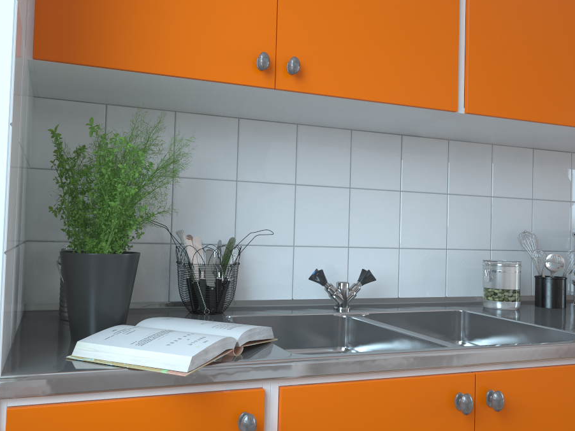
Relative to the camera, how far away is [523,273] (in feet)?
6.73

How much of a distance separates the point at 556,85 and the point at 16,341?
5.03 ft

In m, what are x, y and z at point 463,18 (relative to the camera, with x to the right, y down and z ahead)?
(0.47, -0.53, 1.53)

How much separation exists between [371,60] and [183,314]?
31.4 inches

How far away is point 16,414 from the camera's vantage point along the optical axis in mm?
806

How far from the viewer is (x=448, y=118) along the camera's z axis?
1.60 meters

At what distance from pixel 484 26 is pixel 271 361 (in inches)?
43.7

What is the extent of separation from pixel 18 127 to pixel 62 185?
6.6 inches

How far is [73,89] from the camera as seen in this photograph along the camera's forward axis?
1.36 metres

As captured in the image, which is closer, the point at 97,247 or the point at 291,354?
the point at 291,354

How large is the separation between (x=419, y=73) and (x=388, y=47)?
109mm

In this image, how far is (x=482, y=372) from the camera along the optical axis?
3.71ft

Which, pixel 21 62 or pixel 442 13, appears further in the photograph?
pixel 442 13

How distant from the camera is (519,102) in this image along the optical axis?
159 cm

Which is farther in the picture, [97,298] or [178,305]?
[178,305]

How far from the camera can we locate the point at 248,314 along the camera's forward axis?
1.49 m

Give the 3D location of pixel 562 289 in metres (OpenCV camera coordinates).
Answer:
(0.88, 0.24, 1.83)

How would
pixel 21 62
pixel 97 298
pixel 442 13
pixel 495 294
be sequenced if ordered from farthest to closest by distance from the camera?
pixel 495 294
pixel 442 13
pixel 97 298
pixel 21 62

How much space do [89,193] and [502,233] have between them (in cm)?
148

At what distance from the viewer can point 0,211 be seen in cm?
80

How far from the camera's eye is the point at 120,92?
4.50 ft

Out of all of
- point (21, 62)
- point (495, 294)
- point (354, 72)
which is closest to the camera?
point (21, 62)

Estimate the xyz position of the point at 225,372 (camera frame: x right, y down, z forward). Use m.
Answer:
(-0.10, 0.26, 0.93)
